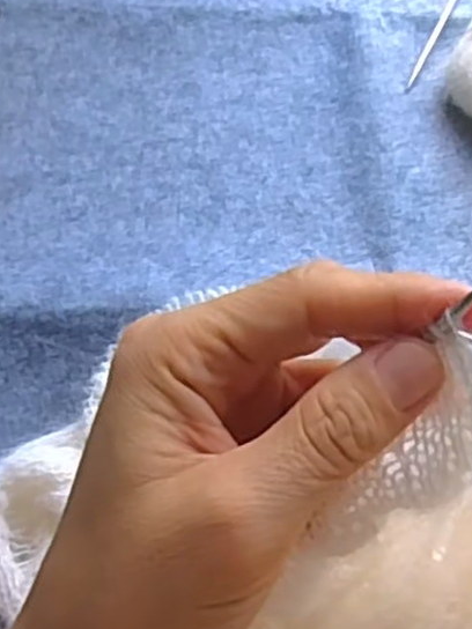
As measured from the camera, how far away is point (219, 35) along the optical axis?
448 mm

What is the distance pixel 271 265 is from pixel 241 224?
1.18 inches

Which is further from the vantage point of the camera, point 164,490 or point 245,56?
point 245,56

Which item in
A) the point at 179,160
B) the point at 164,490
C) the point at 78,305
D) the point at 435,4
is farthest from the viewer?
the point at 435,4

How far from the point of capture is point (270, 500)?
0.514 ft

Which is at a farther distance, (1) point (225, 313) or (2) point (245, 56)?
(2) point (245, 56)

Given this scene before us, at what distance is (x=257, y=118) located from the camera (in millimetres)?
422

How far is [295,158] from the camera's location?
0.408m

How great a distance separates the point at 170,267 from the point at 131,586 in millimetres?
212

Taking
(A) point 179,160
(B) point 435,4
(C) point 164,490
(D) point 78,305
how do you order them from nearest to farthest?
(C) point 164,490 → (D) point 78,305 → (A) point 179,160 → (B) point 435,4

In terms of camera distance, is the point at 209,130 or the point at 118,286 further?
the point at 209,130

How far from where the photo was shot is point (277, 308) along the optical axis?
0.171 meters

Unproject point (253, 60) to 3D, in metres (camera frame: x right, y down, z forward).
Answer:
(0.010, -0.144, 0.443)

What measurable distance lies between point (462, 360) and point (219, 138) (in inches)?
10.85

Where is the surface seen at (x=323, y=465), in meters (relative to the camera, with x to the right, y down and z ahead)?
(0.017, 0.030, 0.161)

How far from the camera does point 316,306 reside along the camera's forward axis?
0.170 metres

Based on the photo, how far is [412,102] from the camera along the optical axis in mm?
423

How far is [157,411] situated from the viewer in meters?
0.170

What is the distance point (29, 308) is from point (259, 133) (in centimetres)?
15.8

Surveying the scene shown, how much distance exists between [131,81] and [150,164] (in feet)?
0.198

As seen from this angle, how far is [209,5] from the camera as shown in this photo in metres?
0.455

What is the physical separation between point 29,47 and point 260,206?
165mm

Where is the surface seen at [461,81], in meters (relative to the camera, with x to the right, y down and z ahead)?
(0.117, -0.122, 0.411)
